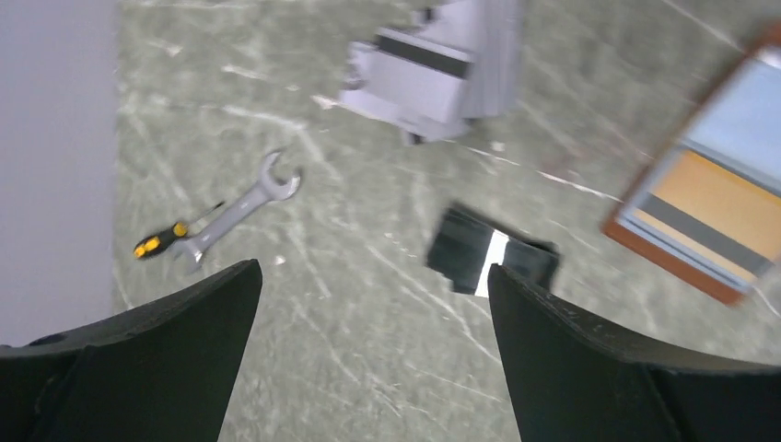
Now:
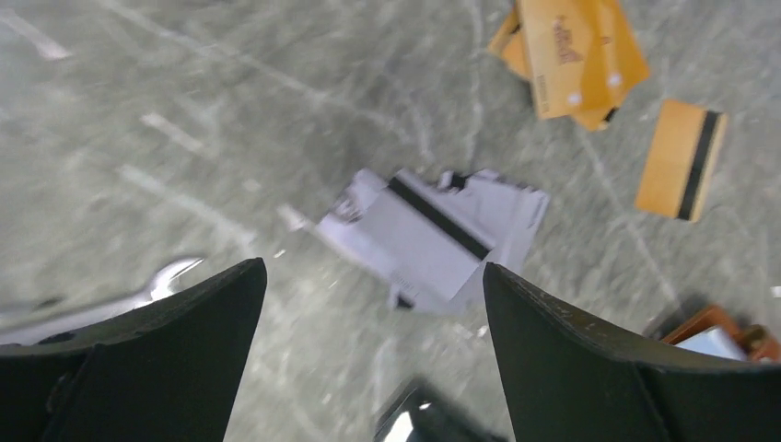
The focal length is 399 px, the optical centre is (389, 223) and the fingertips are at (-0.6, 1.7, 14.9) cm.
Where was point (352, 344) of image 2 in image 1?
[392, 188]
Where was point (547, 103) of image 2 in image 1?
out of view
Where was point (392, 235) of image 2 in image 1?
[390, 85]
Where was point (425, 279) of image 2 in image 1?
[423, 112]
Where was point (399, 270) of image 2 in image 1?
[402, 112]
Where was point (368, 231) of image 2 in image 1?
[373, 89]
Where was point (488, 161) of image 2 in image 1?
out of view
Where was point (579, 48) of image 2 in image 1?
out of view
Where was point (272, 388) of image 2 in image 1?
[349, 235]
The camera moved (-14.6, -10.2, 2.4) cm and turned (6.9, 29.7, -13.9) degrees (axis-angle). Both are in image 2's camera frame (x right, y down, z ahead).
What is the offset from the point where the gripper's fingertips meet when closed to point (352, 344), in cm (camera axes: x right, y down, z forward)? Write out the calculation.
Match in image 1: (392, 188)
Lens distortion: small
With the camera's turn undone = (392, 188) rotated by (-6.9, -29.7, 13.9) degrees = (172, 209)
Shift in x = 172 - 352 = -180 px
Pixels from centre = 172 - 389 = -217 px
Depth = (focal length * move right - pixels from centre * move ahead) / shift = (399 * (-14.6) - (-217) * 2.4) / (-180) = (-5825.4 - (-520.8)) / (-180) = -5304.6 / (-180) = 29.5 cm
Right of the camera = (x - centre x) * depth / focal length = (352 - 389) * 29.5 / 399 = -2.7 cm
Down from the camera = (y - centre y) * depth / focal length = (344 - 223) * 29.5 / 399 = 8.9 cm
From the fingertips = (right, down, depth) - fingertips = (-2.7, 8.9, 29.5) - (-0.6, 1.7, 14.9) = (-2.1, 7.2, 14.6) cm
Would closing now pinch that exact spot? no
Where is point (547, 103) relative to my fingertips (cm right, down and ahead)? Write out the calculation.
Match in image 1: out of view, so can't triangulate
Depth by eye ≈ 27.2 cm
Right of the camera = (x - centre x) * depth / focal length = (547 - 389) * 27.2 / 399 = 10.8 cm
Down from the camera = (y - centre y) * depth / focal length = (103 - 223) * 27.2 / 399 = -8.2 cm
From the fingertips = (right, down, depth) - fingertips = (10.8, -8.2, 27.2) - (-0.6, 1.7, 14.9) = (11.4, -9.9, 12.3) cm
Would closing now pinch that exact spot? no
